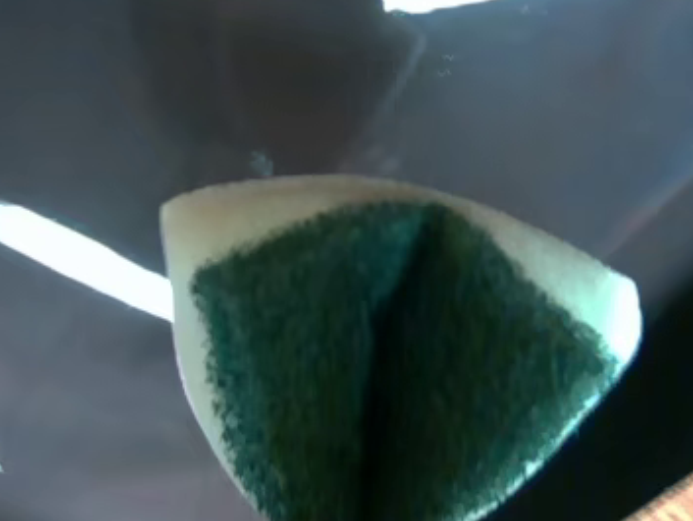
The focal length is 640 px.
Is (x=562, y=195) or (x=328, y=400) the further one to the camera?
(x=562, y=195)

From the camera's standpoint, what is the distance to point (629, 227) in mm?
155

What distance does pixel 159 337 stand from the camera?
0.525ft

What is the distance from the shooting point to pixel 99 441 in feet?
0.58

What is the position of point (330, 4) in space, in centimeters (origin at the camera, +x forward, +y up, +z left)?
(12.3, 4.9, 0.3)

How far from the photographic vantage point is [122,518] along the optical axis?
0.20 meters

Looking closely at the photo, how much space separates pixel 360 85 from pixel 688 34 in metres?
0.07

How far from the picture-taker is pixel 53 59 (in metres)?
0.12

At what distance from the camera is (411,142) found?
0.457 ft

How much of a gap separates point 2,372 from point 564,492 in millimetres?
148

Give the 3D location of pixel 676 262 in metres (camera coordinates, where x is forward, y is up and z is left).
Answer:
(0.162, -0.001, -0.084)

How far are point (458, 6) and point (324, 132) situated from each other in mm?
36

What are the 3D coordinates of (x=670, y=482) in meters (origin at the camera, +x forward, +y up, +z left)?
(0.146, -0.052, -0.075)

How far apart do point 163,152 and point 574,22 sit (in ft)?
0.29

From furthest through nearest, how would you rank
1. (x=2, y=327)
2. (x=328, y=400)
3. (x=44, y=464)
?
(x=44, y=464) > (x=2, y=327) > (x=328, y=400)

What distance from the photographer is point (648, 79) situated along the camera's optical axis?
5.35 inches

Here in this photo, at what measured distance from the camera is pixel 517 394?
6.3 cm

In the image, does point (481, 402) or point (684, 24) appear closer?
point (481, 402)

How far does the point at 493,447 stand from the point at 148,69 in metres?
0.10

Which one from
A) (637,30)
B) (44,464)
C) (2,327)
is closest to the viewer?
(637,30)

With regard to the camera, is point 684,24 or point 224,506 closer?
point 684,24

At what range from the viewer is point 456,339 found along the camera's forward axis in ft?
0.21

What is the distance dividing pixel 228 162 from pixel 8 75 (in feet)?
0.15
